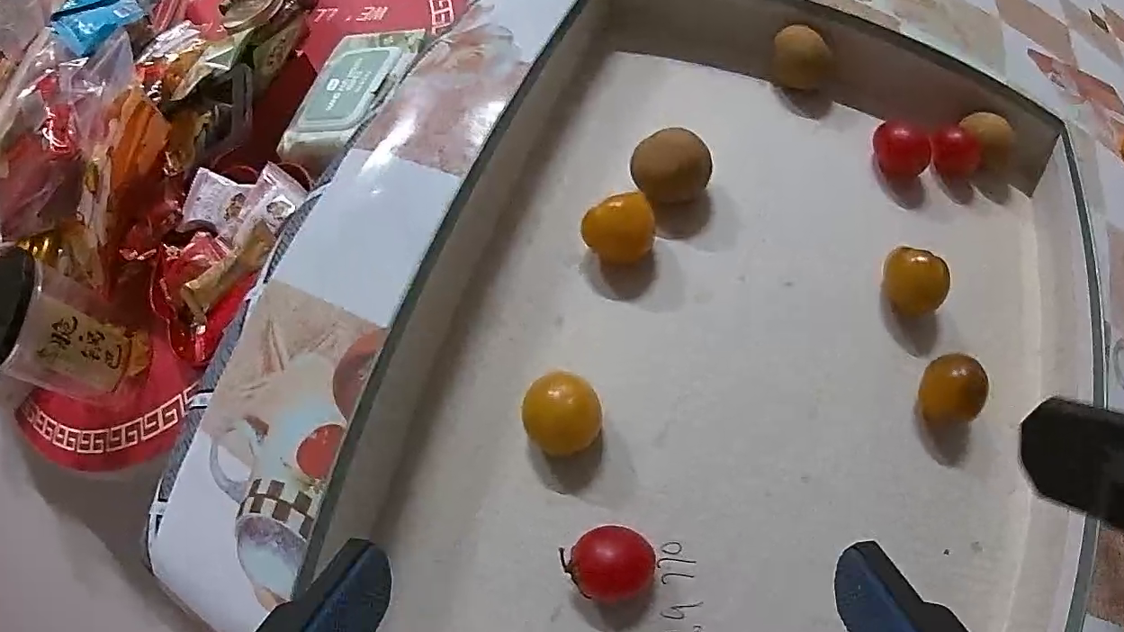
### Is the yellow-orange tomato located at column 618, row 228 small enough across to fit between gripper fingers set to 40 millimetres? Return JSON.
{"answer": true}

### Is the red cherry tomato located at column 608, row 565 too wide for the jaws at an opening of 10 millimetres? Return JSON.
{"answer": true}

### To reach the red cherry tomato located at column 608, row 565 in this image, which way should the yellow-orange tomato located at column 618, row 228 go vertically? Return JSON.
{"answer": "down"}

